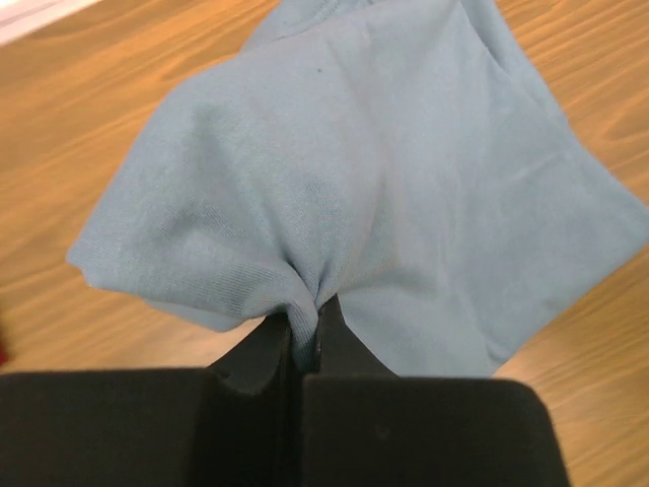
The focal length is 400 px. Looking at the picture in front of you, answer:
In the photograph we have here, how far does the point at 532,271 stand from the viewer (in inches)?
9.08

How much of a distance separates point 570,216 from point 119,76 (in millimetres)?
298

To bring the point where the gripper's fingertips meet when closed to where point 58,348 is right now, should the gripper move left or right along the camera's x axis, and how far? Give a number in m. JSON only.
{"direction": "left", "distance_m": 0.161}

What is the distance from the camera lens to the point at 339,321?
0.360ft

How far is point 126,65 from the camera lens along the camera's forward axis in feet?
0.855

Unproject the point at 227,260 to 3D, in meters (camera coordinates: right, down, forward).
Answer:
(-0.026, 0.003, 0.104)

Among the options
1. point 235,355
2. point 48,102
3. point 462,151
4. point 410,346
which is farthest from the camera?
point 48,102

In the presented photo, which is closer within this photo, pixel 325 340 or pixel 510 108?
pixel 325 340

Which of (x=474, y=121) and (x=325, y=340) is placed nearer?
(x=325, y=340)

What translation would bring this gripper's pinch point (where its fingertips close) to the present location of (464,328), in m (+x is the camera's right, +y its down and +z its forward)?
(0.083, 0.026, 0.072)

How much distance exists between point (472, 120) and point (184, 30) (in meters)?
0.196

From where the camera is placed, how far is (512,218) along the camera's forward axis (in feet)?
0.767

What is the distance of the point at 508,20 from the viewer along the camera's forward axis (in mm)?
262

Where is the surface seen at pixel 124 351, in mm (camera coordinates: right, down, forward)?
(-126, 64, 245)

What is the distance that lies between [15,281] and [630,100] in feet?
1.354

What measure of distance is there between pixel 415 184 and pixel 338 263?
0.105 meters

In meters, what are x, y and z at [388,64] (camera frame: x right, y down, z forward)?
(0.035, -0.103, 0.222)

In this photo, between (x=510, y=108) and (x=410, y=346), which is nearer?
(x=410, y=346)

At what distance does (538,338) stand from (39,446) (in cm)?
26.7

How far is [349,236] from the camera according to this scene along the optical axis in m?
0.132

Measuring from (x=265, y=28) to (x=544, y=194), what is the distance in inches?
7.82

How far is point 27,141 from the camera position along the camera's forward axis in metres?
0.256

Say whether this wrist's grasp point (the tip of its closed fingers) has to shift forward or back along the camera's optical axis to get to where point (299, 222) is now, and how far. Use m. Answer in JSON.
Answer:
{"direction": "back", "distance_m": 0.026}

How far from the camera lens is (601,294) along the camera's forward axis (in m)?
0.246

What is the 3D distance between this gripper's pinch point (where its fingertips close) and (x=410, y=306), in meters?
0.068

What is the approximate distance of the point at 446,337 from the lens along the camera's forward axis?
0.688 feet

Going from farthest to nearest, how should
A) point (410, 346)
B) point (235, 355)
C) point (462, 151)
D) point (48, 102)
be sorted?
point (48, 102)
point (462, 151)
point (410, 346)
point (235, 355)
